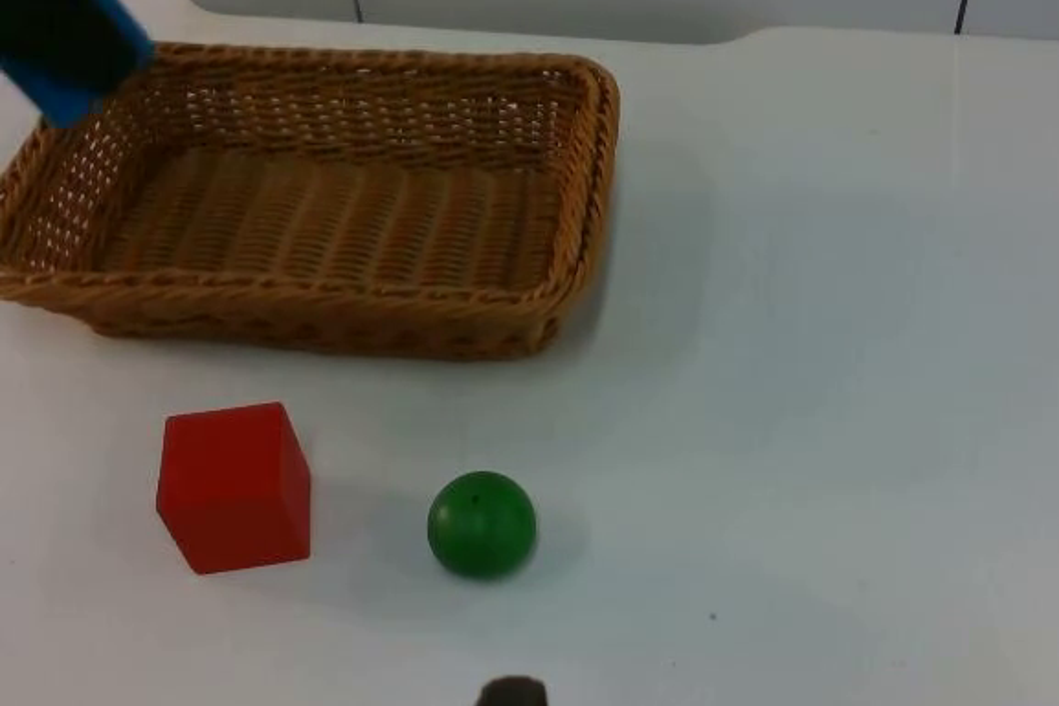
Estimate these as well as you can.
1. I'd like to know which is nearer the camera: the red cube located at (234, 486) or the basket located at (331, 321). Return JSON.
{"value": "red cube"}
2. Looking at the red cube located at (234, 486), how wide is it (mm)? A rough figure will do. Return JSON.
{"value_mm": 63}
